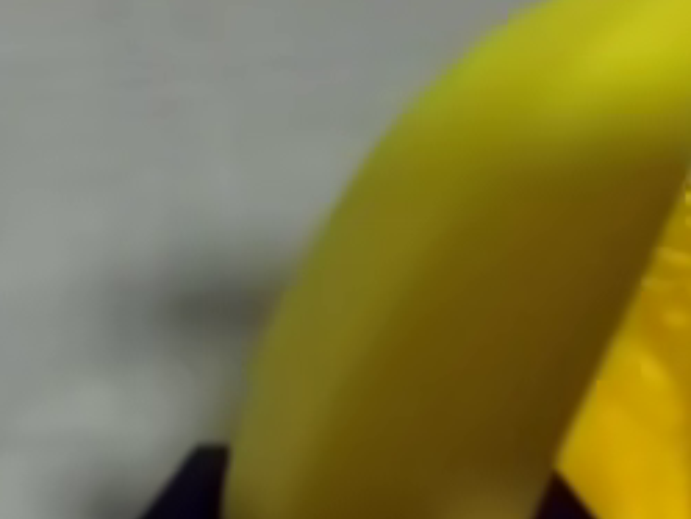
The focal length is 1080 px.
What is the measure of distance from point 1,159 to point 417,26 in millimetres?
174

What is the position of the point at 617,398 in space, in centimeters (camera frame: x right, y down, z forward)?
(9.9, 5.1, 38.5)

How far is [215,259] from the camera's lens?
39.8 centimetres

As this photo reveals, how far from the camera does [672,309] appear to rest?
36.5 centimetres

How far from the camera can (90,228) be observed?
15.80 inches

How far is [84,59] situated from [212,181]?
0.08 m

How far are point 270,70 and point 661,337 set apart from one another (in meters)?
0.18

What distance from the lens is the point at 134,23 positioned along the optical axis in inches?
16.78

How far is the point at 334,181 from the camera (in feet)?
1.33

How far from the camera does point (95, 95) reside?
0.42m

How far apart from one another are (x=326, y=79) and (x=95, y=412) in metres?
0.15

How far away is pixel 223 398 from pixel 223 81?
4.90 inches

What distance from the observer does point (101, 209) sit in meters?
0.40

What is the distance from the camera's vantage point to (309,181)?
1.335ft

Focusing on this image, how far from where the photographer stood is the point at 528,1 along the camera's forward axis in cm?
43.3

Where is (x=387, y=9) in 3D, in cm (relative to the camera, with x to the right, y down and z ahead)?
(1.6, -10.1, 43.0)

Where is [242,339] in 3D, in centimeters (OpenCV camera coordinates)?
(-3.7, 2.9, 39.0)
